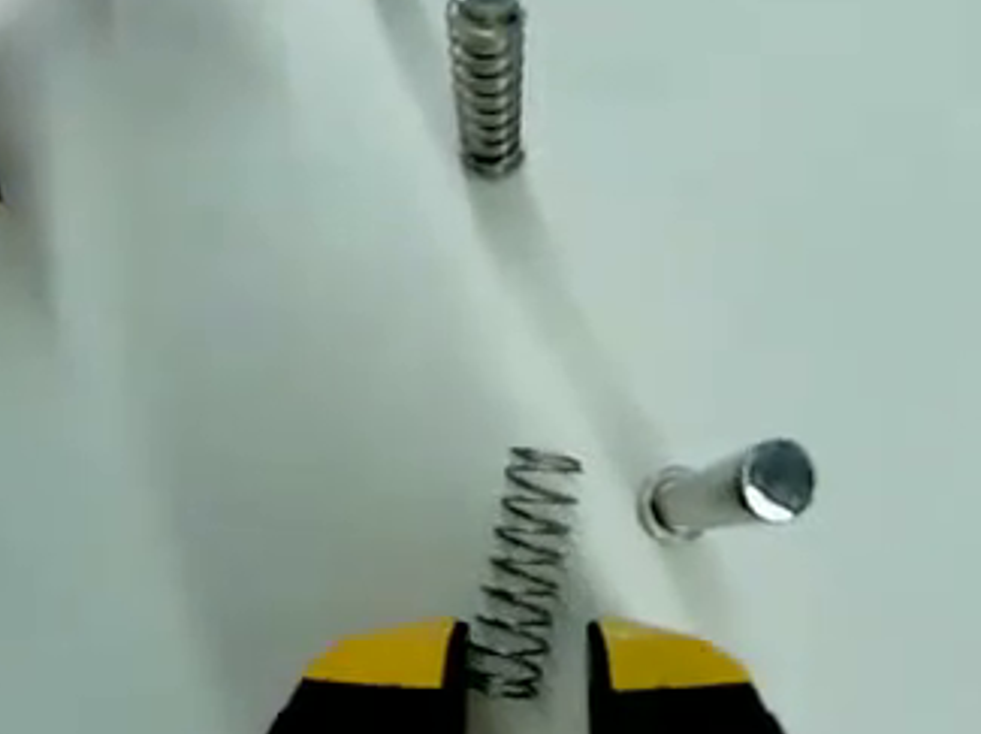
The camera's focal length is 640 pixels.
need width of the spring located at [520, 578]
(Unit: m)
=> 0.017 meters
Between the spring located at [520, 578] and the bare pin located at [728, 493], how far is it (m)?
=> 0.060 meters
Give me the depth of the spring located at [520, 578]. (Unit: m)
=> 0.125 meters
